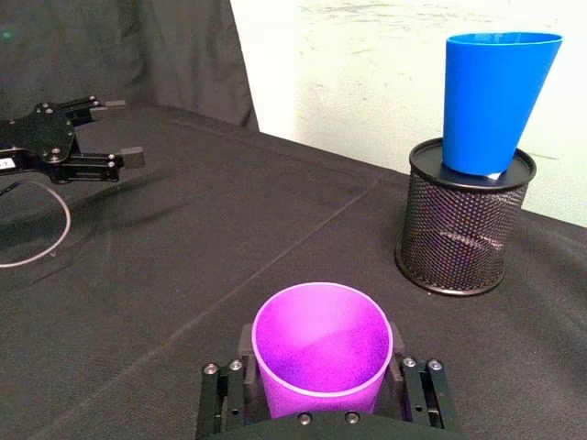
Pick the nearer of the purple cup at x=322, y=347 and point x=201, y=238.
the purple cup at x=322, y=347

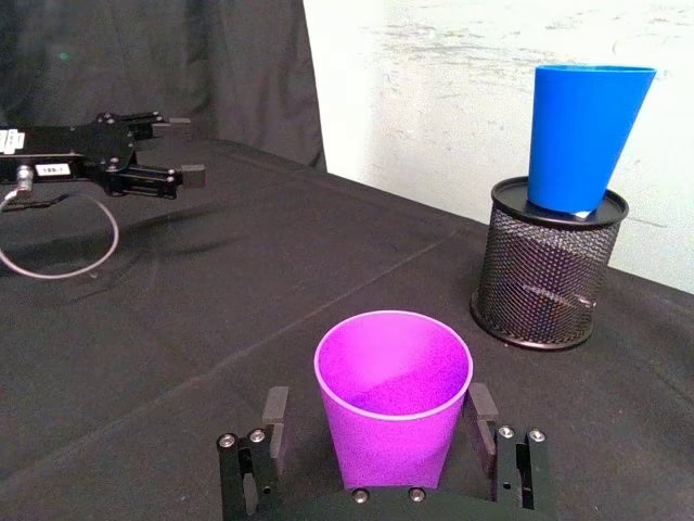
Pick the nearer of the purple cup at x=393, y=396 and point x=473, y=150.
the purple cup at x=393, y=396

